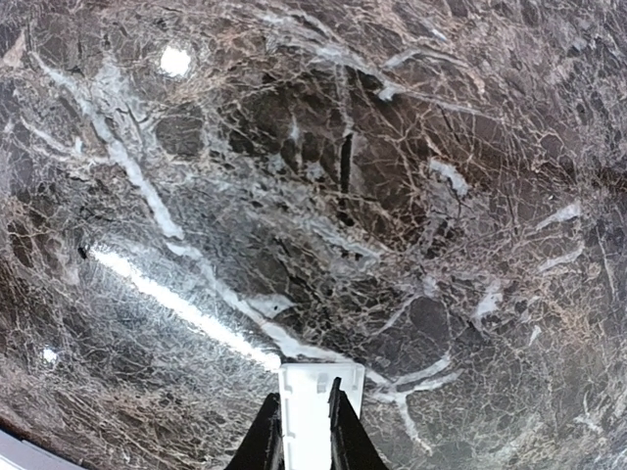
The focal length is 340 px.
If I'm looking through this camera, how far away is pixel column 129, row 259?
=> about 0.101 m
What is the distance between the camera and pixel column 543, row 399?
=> about 0.116 m
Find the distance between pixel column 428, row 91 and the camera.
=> about 0.087 m
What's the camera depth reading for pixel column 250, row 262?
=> about 0.101 m
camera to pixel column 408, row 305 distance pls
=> about 0.103 m
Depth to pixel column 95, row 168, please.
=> about 0.094 m
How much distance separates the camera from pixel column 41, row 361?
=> about 0.115 m
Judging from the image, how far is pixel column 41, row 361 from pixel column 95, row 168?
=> about 0.099 m
